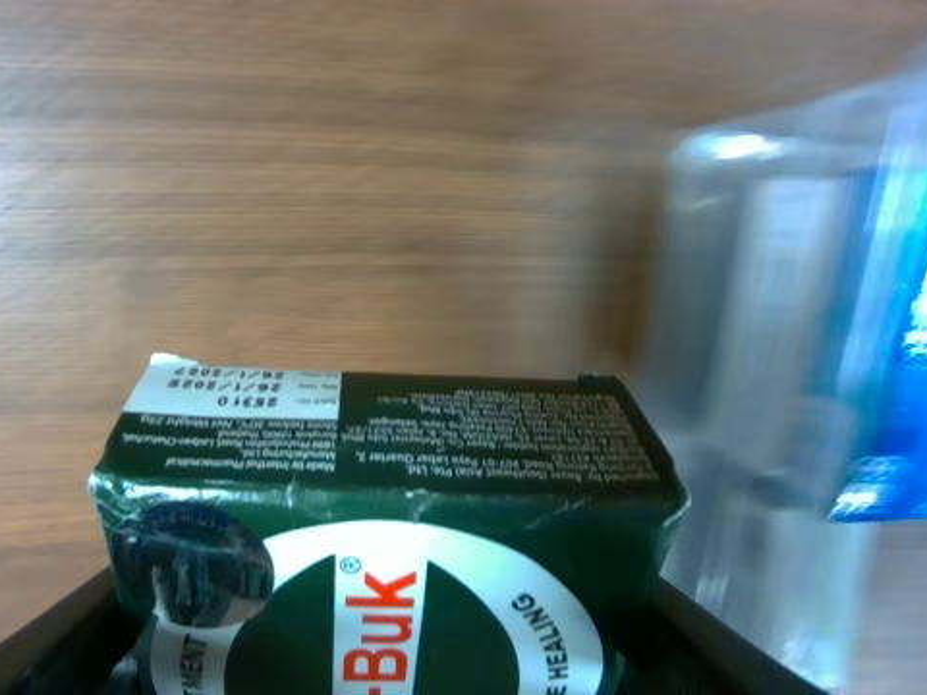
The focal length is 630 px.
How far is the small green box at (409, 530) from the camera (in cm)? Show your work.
Real size: about 6.1 cm
Edges: (103, 522), (669, 537)
Size in pixels = sqrt((669 - 103)^2 + (537 - 522)^2) = 566 px
Depth = focal length * real size / size in pixels = 630 * 6.1 / 566 = 6.8 cm
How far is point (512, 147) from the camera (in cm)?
22.6
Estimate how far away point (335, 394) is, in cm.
7.8
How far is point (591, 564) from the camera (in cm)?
6.8
